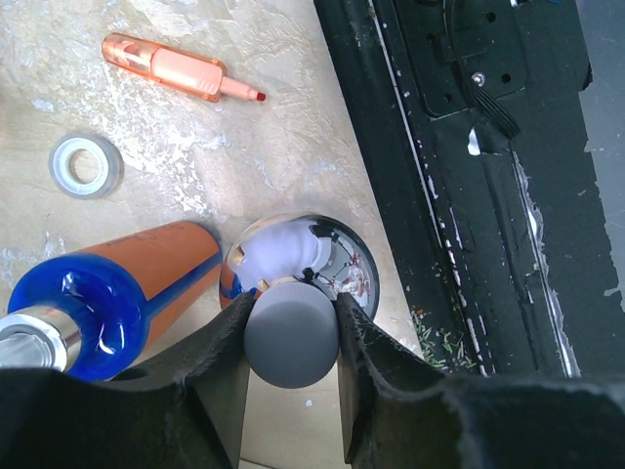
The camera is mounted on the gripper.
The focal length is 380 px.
Quick one: depth of the spot at (x=338, y=38)? Round it.

approximately 0.26 metres

How far is the spot at (x=454, y=245) from where the picture was taken? Round it.

approximately 0.28 metres

Could you estimate how far the spot at (x=264, y=318) is from the camera? Round it.

approximately 0.12 metres

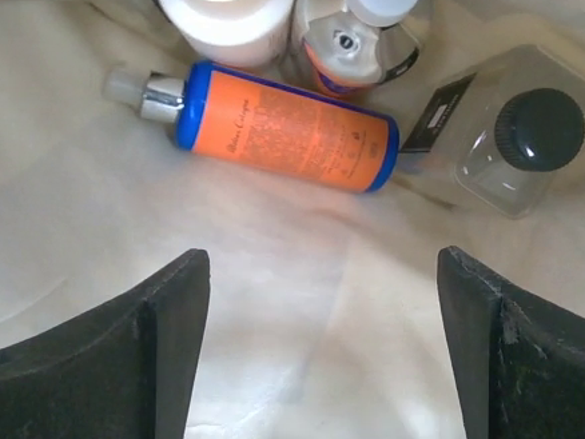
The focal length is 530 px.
Quick one: depth of the spot at (x=84, y=190)? Round it.

approximately 0.26 metres

How far is the spot at (x=382, y=216) from where the picture was taken? Round it.

approximately 0.36 metres

Could you estimate how far the spot at (x=528, y=140) is from the camera? Round it.

approximately 0.21 metres

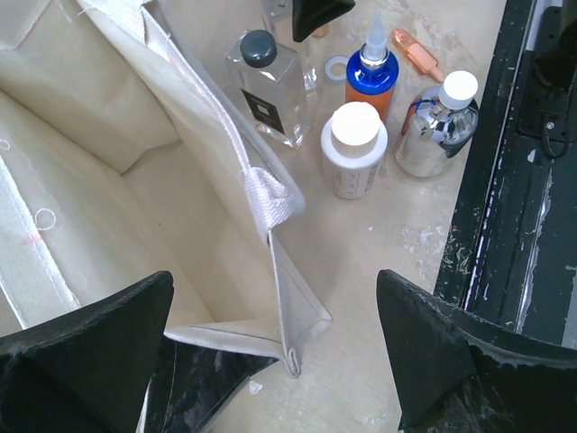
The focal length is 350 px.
Quick one: depth of the spot at (x=197, y=112)? Round it.

approximately 0.27 metres

How far is the spot at (x=270, y=387) from where the picture was taken? Round it.

approximately 0.44 metres

Could you estimate how far the spot at (x=108, y=213) is from the camera? Round it.

approximately 0.35 metres

